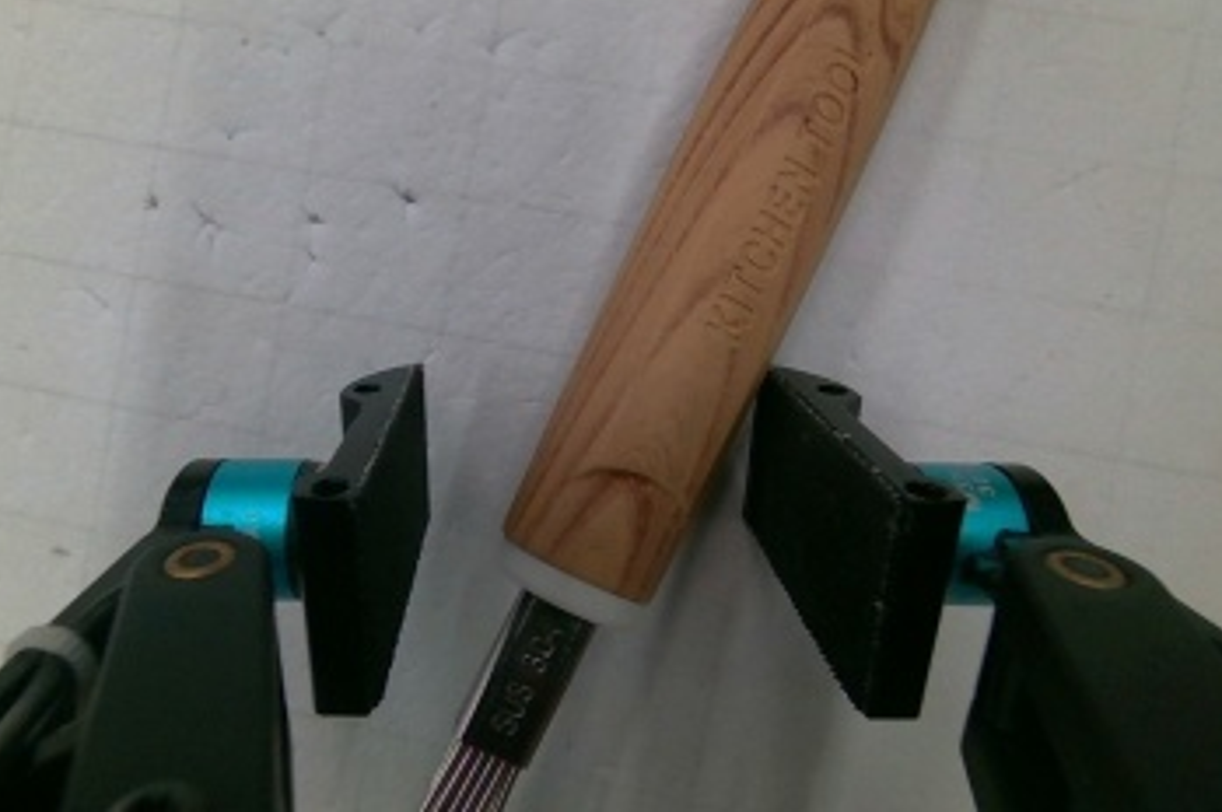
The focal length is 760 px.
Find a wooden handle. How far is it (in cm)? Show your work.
Position in the image: (793, 106)
Endpoints: (647, 222), (799, 294)
Apparent span = sqrt((799 - 647)**2 + (294 - 222)**2) = 168 px
Actual span ~ 2.0 cm
Depth = focal length * actual span / apparent span = 760 * 2.0 / 168 = 9.0 cm
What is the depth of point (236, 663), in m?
0.054
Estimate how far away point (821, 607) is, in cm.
7.9
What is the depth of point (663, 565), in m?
0.091
